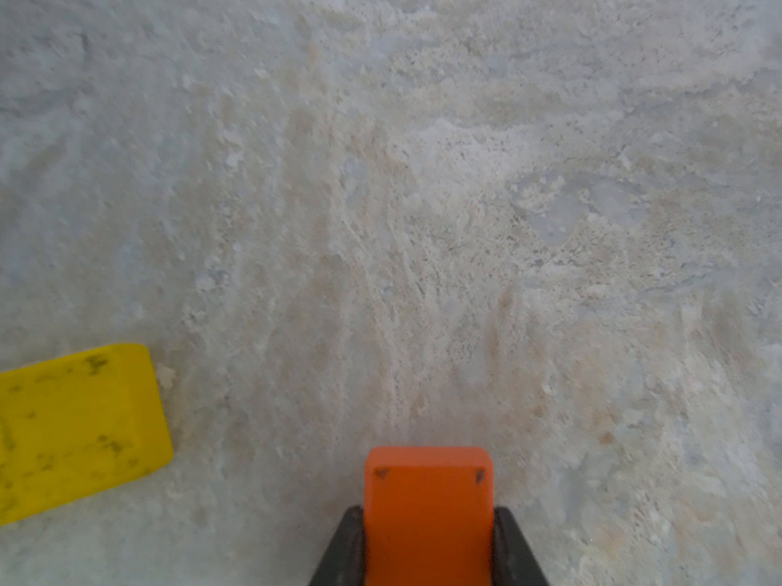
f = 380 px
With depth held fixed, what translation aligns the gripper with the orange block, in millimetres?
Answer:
1 mm left and 16 mm up
